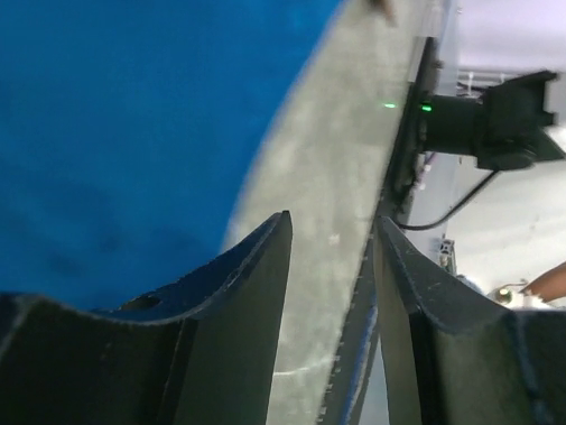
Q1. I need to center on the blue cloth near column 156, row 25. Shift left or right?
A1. left

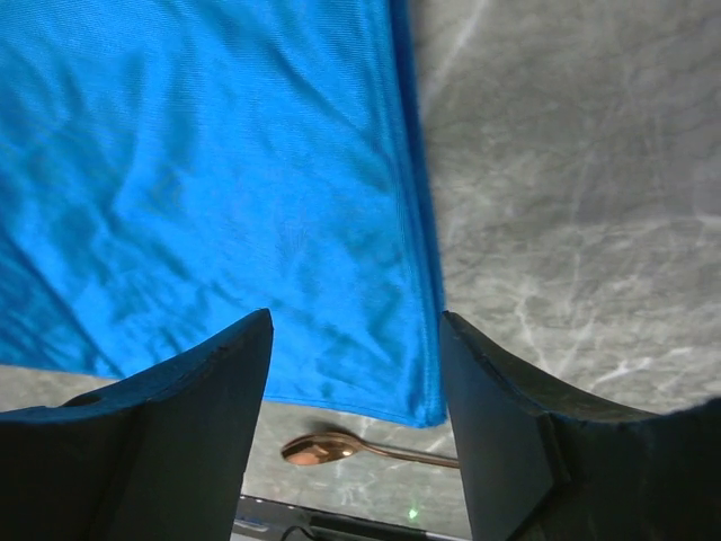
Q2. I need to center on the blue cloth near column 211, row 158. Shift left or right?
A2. left

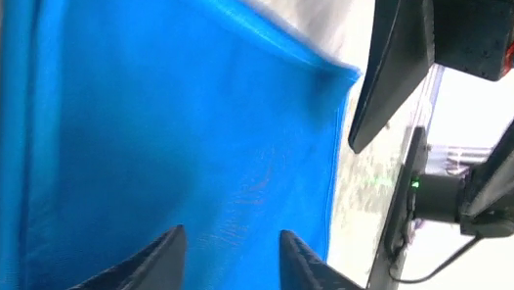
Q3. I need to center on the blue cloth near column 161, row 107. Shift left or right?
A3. left

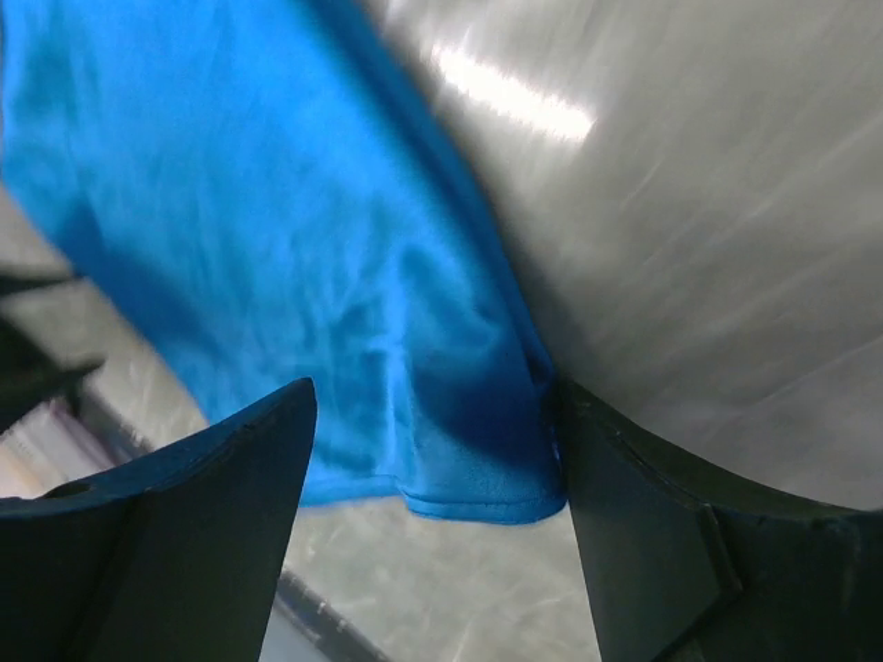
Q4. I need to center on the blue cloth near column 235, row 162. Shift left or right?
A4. left

